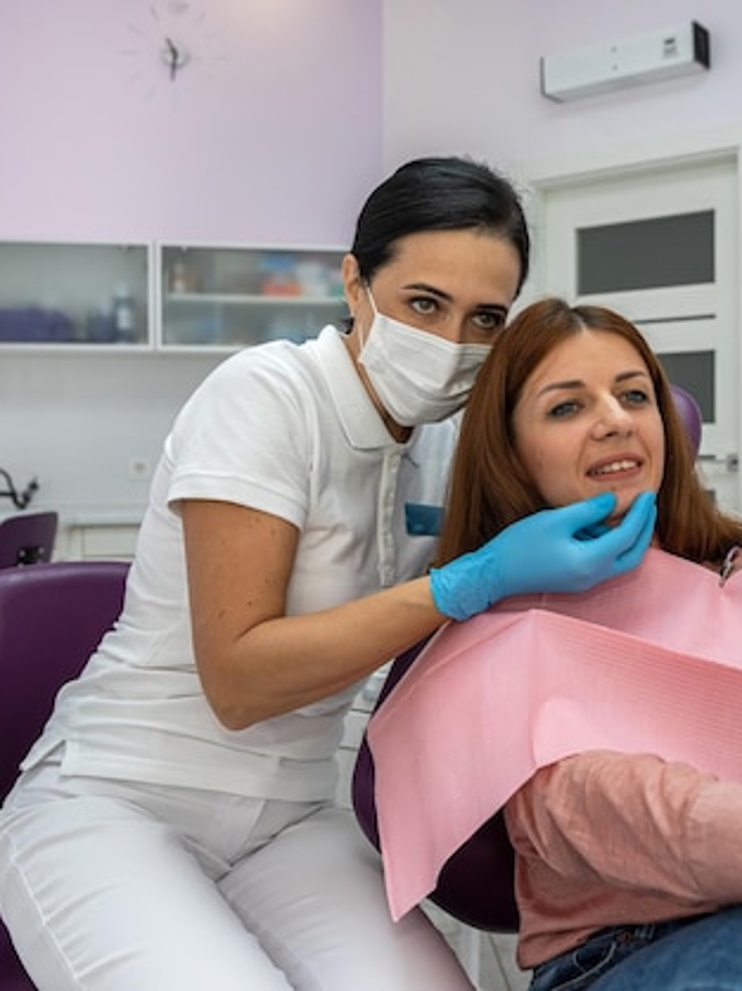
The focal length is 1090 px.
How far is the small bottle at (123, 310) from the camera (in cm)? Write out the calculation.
Edges: (123, 284), (123, 343)
True size: about 23.5 cm
Size in the image = 343 - 284 = 59 px
Depth = focal length * true size / size in the image = 1090 * 23.5 / 59 = 434.2 cm
